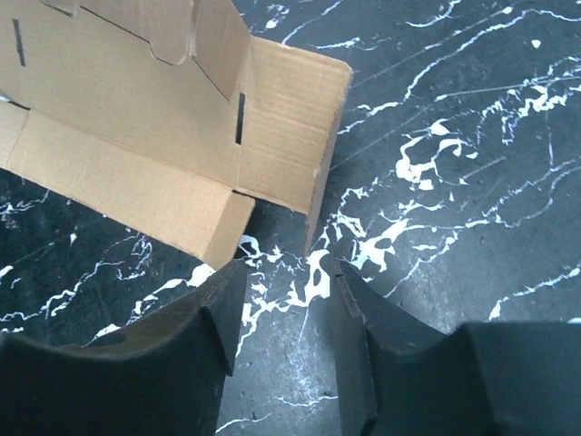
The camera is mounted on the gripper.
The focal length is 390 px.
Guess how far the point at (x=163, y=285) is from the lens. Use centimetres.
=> 25.2 centimetres.
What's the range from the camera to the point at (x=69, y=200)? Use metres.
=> Maybe 0.280 metres.
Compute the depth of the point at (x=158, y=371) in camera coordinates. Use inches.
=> 2.4 inches.
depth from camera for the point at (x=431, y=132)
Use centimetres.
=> It's about 22.7 centimetres away.
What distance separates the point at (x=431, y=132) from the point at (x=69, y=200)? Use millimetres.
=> approx 245 millimetres
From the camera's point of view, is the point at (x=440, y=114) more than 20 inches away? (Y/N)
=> N.
